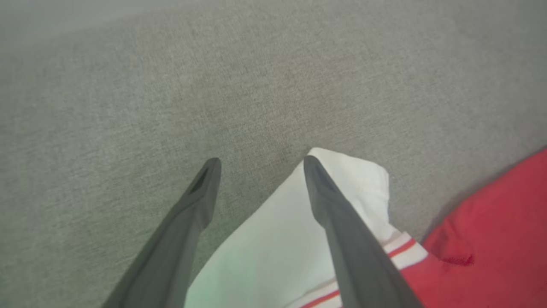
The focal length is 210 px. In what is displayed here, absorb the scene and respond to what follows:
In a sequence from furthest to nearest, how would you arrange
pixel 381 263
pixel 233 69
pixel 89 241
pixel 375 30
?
1. pixel 375 30
2. pixel 233 69
3. pixel 89 241
4. pixel 381 263

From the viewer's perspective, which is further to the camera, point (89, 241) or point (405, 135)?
point (405, 135)

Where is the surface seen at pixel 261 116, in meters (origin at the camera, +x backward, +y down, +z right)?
(-0.152, -0.021, -0.008)

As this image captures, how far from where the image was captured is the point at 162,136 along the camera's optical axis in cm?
14.0

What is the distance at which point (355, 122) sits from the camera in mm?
162

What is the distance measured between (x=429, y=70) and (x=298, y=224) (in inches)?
7.14

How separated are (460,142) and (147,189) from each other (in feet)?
0.812

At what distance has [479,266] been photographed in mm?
155

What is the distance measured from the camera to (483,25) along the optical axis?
21.8 cm

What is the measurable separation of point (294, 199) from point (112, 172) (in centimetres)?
11.9

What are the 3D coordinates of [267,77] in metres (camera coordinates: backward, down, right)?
(-0.161, -0.053, -0.004)

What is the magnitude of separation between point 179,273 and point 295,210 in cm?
9.0

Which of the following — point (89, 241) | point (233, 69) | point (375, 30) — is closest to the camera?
point (89, 241)

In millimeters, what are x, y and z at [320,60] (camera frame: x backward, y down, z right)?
(-172, -70, 39)

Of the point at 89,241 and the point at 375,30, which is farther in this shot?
the point at 375,30

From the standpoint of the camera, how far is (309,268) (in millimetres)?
131

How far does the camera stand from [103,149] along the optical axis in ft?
0.437

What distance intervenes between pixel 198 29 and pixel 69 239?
170 mm

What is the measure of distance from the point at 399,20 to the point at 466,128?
119mm

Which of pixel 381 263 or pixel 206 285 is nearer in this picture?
pixel 381 263

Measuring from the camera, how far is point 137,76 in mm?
149

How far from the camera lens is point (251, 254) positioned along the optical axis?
131 mm

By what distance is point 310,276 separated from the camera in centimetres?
13.0
